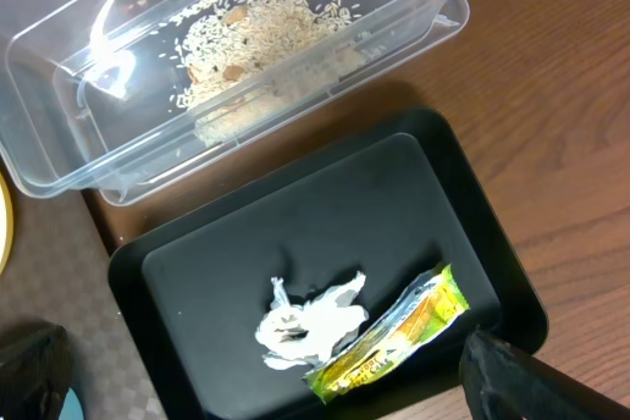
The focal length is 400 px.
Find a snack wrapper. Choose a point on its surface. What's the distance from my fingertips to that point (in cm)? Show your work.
Where the fingertips would meet: at (260, 363), depth ≈ 9.5 cm
Snack wrapper: at (431, 304), depth ≈ 28.7 cm
Forward = object depth - fingertip depth = 28.7 - 9.5 = 19.2 cm
Right of the fingertips ≈ 12.4 cm
Down from the fingertips ≈ 2.8 cm
Straight-line distance = sqrt(forward^2 + right^2 + down^2) = sqrt(19.2^2 + 12.4^2 + 2.8^2) = 23.0 cm
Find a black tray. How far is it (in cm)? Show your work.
Location: (375, 208)
Opposite edges: (149, 372), (496, 220)
Span in the image = sqrt((496 - 149)^2 + (372 - 220)^2) = 379 px
Physical span ≈ 27.5 cm
Distance = focal length * physical span / span in the image = 400 * 27.5 / 379 = 29.0 cm
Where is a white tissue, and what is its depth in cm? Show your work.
Location: (302, 330)
Opposite edges: (261, 324), (367, 318)
Span in the image = sqrt((367 - 261)^2 + (324 - 318)^2) = 106 px
Physical span ≈ 8.1 cm
Distance = focal length * physical span / span in the image = 400 * 8.1 / 106 = 30.6 cm
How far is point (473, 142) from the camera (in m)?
0.30
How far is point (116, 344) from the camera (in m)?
0.33
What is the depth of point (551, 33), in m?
0.30
